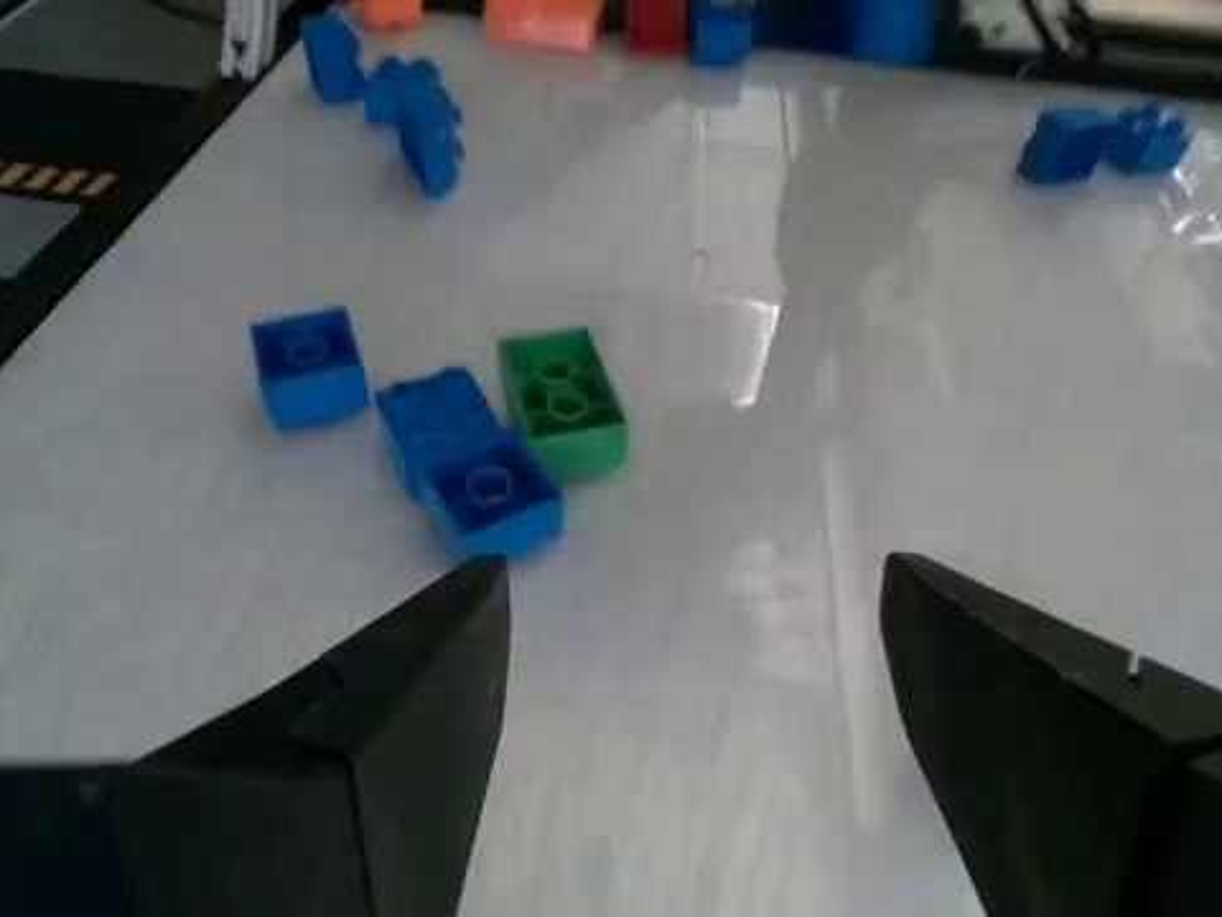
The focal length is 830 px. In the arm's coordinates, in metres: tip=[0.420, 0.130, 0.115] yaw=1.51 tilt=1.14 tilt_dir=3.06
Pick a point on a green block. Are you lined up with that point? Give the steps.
Green block: pixel (566, 403)
Where the gripper would land if lowered vertically: (627, 879)
Error right in the image ≈ -0.020 m
Error up in the image ≈ 0.131 m
Image right, in the arm's axes = (cos(yaw), sin(yaw)) = (cos(1.51), sin(1.51)) = (0.061, 0.998)
Image up, in the arm's axes = (-sin(yaw), cos(yaw)) = (-0.998, 0.061)
Move = error right · image right + error up · image up = -0.020 · (0.061, 0.998) + 0.131 · (-0.998, 0.061) = (-0.132, -0.012) m
New position = tip + move = (0.420, 0.130) + (-0.132, -0.012) = (0.288, 0.118) m
Length of the move = √((-0.132)² + (-0.012)²) = 0.133 m
Lined up (within 0.02 m)? 0.133 ≥ 0.02, so no
